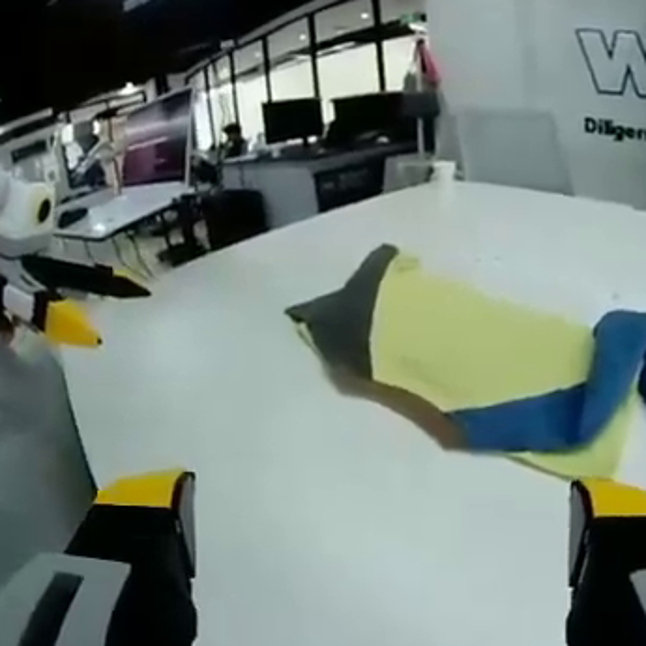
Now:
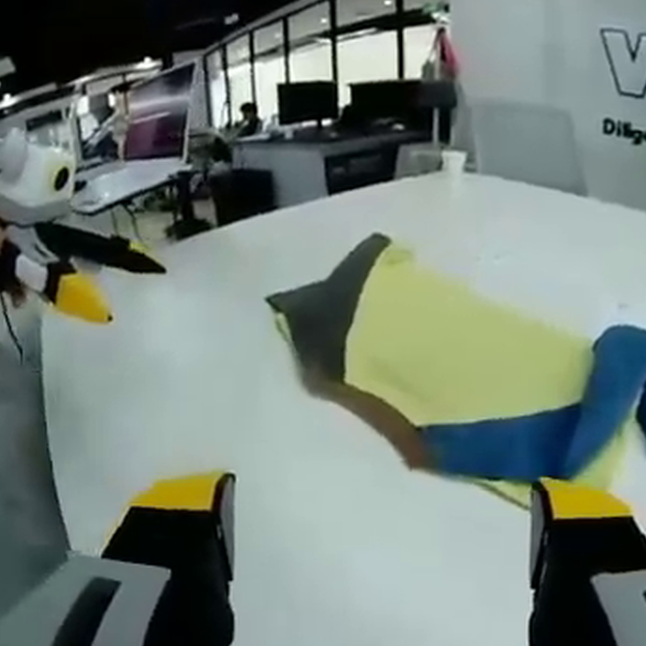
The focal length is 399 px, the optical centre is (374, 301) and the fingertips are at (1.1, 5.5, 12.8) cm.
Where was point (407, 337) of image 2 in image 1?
[425, 337]
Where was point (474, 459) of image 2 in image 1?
[499, 436]
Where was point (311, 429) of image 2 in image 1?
[344, 424]
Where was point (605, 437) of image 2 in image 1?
[612, 409]
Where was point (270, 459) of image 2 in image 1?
[305, 454]
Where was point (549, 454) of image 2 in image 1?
[565, 426]
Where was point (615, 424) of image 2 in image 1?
[619, 397]
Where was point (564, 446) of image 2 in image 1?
[576, 419]
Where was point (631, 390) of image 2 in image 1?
[632, 367]
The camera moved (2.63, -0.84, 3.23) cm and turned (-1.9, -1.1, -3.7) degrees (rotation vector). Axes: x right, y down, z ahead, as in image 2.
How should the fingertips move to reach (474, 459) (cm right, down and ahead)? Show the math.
In image 1: (499, 436)
Lens distortion: large, but it mostly cancels out here
Corrected for the turn = (499, 436) rotated by (1.9, 1.1, 3.7) degrees = (498, 430)
Disparity in y = 430 - 459 = -29 px
Pixels from centre = 430 - 301 = 129 px
Depth = (focal length * move down - pixels from centre * move ahead) / disparity = (399 * (-0.84) - 129 * 3.23) / (-29) = (-335.16 - 416.67) / (-29) = -751.83 / (-29) = 25.9 cm
Right of the camera ~ 7.0 cm
Down from the camera ~ 11.2 cm
From the fingertips = (right, down, depth) - fingertips = (7.0, 11.2, 25.9) - (1.1, 5.5, 12.8) = (5.9, 5.7, 13.1) cm
Would closing now pinch that exact spot? no
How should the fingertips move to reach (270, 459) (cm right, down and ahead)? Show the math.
In image 1: (305, 454)
Lens distortion: too large to triangulate
Estimated depth ~ 27.1 cm
Right of the camera ~ -7.7 cm
Down from the camera ~ 11.7 cm
From the fingertips = (right, down, depth) - fingertips = (-7.7, 11.7, 27.1) - (1.1, 5.5, 12.8) = (-8.8, 6.2, 14.3) cm
Would closing now pinch that exact spot? no
